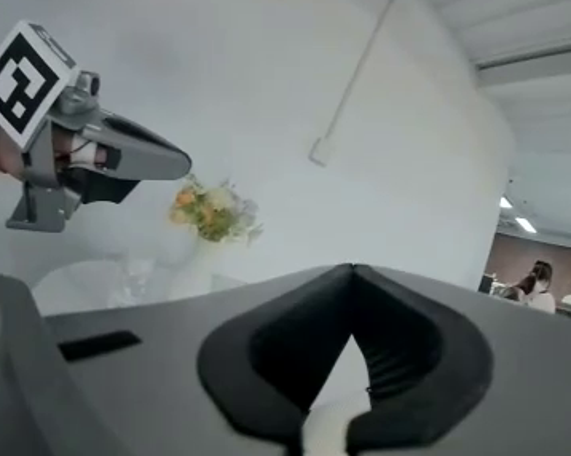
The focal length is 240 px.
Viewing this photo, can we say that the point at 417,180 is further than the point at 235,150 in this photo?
Yes

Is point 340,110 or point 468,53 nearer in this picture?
point 340,110

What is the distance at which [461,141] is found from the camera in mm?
1313

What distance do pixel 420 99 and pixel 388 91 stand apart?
0.879 ft

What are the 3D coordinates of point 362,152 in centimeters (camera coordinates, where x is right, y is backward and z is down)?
(35.1, -103.7, -34.3)

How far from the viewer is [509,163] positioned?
173.4cm

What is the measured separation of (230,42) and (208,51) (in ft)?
0.29

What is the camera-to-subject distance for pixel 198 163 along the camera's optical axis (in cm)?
82.9

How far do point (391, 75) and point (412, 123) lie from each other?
0.30m

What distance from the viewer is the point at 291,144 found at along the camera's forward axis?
0.92 m

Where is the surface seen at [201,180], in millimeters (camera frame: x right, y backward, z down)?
(-294, -852, -151)

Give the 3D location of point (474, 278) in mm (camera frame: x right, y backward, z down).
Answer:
(1675, -1863, 590)

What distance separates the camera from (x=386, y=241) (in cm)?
125.4

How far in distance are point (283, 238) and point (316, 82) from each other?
0.66 metres

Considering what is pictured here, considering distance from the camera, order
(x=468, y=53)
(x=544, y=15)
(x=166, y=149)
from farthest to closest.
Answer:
(x=468, y=53)
(x=544, y=15)
(x=166, y=149)

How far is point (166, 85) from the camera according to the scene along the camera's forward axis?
71.0 cm

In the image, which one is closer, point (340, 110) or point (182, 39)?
point (182, 39)

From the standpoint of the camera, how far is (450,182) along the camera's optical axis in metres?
1.36

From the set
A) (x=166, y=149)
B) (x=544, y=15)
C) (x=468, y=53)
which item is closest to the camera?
(x=166, y=149)

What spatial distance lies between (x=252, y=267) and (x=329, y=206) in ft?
1.32

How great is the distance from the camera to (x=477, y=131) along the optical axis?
137.0cm

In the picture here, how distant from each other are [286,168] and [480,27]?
161.7 centimetres

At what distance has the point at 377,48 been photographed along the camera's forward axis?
892 mm
